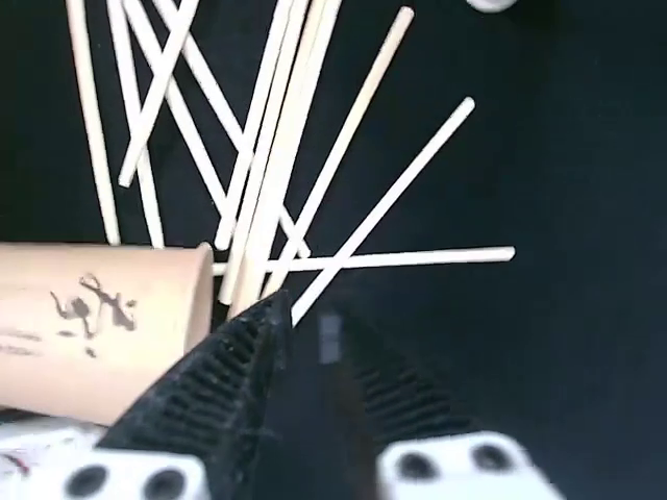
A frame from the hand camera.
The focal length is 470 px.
**Question:** Tell me if the spot at column 401, row 477 is beyond 1.9 inches from the camera.
**Answer:** Yes.

**Question:** Check which of the spot at column 272, row 85 and the spot at column 543, row 170 is farther from the camera.
**Answer:** The spot at column 543, row 170.

**Question:** Check which of the spot at column 331, row 122 and the spot at column 210, row 432 is farther from the camera.
**Answer:** The spot at column 331, row 122.

**Question:** does the camera sit more than 13 inches from the spot at column 356, row 214
**Answer:** No.

**Question:** dist the spot at column 331, row 122 to the spot at column 210, row 432? A rough figure will do.
**Answer:** 6 inches.

**Question:** How far off is the spot at column 364, row 201 from whoever took this picture? A rough figure will do.
**Answer:** 9 inches.

